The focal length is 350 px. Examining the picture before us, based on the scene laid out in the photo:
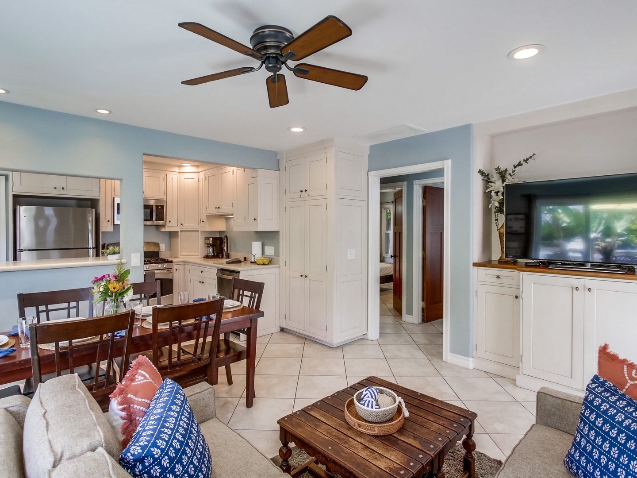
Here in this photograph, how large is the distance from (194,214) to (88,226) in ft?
4.89

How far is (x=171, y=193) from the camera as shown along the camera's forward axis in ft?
18.6

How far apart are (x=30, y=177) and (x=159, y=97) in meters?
3.15

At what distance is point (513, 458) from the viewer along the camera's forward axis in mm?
1427

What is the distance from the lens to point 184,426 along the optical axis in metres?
1.07

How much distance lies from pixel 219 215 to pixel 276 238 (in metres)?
1.19

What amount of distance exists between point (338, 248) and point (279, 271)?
3.36ft

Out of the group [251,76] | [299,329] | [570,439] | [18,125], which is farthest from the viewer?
[299,329]

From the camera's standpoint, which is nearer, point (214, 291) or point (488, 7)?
point (488, 7)

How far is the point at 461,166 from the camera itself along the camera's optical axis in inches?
136

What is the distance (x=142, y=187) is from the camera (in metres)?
3.38

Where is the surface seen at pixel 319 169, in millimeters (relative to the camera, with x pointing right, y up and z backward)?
(9, 823, -4131)

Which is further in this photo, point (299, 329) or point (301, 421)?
point (299, 329)

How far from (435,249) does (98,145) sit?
4.41 metres

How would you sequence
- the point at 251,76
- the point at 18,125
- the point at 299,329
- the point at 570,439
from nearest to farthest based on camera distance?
the point at 570,439 < the point at 251,76 < the point at 18,125 < the point at 299,329

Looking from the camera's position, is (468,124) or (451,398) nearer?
(451,398)

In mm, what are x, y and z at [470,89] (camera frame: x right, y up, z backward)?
(1114, 1098, -2594)

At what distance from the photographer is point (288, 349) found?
4012 millimetres

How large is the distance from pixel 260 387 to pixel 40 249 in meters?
3.65

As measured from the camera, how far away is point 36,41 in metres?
1.87

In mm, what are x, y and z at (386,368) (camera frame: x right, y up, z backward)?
(673, -1285, -3504)

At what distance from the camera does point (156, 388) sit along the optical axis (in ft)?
4.17

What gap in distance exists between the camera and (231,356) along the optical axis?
2.57 m
